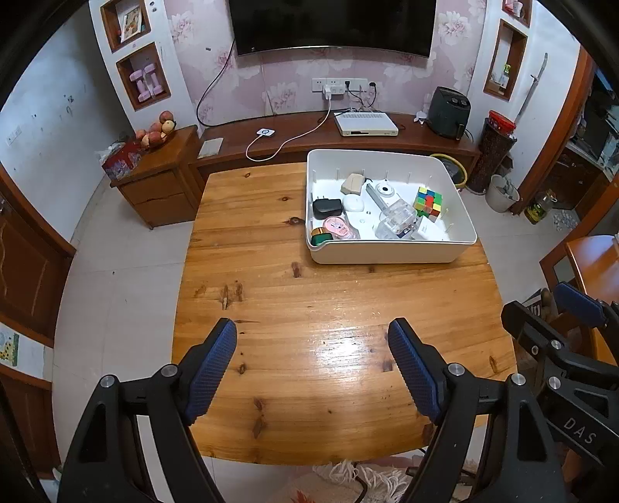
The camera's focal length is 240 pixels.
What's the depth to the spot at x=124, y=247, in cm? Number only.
126.0

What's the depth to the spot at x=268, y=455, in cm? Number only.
26.6

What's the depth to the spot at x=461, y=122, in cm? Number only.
100.5

